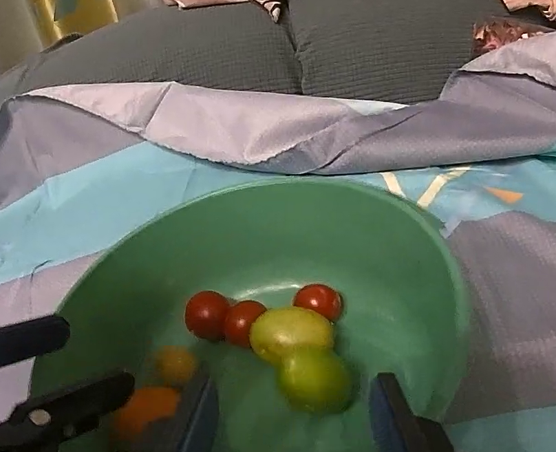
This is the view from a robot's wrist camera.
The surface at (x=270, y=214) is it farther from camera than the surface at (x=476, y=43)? No
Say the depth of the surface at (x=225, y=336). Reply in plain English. It's 259 mm away.
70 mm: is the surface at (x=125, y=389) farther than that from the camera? Yes
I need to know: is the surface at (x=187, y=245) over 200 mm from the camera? Yes
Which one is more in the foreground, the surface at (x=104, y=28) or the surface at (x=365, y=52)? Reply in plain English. Looks like the surface at (x=365, y=52).
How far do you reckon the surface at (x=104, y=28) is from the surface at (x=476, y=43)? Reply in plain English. Around 527 mm, point to point.
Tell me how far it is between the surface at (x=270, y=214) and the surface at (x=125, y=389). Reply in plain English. I'd say 140 mm.
